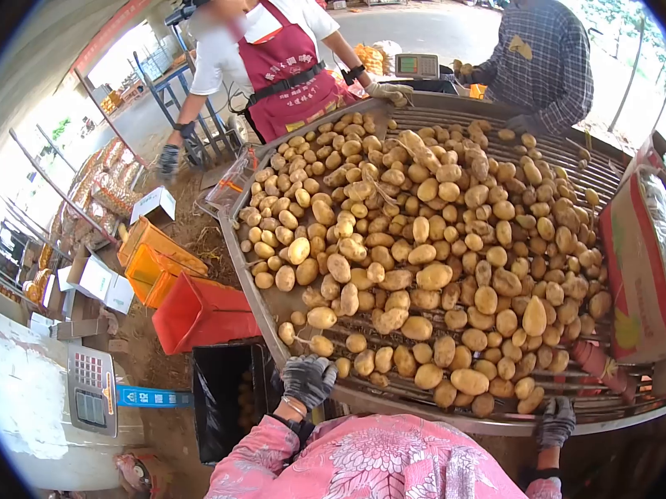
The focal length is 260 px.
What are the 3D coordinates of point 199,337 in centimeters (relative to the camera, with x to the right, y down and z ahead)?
(-51.9, 33.9, 84.8)

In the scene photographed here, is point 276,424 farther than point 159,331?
No

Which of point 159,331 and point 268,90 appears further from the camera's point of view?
point 159,331

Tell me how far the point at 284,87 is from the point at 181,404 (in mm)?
1187

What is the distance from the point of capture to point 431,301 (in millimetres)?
486

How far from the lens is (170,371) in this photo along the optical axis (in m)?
1.344

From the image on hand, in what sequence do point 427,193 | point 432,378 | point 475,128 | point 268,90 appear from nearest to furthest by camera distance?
point 432,378 < point 427,193 < point 475,128 < point 268,90

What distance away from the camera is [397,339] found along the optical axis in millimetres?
510

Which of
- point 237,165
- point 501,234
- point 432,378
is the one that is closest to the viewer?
point 432,378

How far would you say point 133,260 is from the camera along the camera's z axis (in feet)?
3.272

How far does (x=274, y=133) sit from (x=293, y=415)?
2.831 feet

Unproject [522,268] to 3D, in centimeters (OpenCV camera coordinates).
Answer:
(39.9, 4.0, 43.0)

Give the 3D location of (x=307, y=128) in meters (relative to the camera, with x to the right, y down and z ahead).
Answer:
(-0.095, -0.441, 0.850)

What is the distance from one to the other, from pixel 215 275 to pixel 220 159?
4.185 ft

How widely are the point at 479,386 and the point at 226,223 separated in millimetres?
770

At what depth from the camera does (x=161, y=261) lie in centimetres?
96.7

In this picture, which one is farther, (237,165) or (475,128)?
(237,165)

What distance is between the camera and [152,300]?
88.8 cm

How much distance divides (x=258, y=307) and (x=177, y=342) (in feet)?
1.847

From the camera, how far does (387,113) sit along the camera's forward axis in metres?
0.832

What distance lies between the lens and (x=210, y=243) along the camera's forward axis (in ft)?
5.603

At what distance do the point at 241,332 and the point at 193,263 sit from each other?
81.1cm

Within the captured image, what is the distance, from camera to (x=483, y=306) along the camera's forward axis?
0.426m
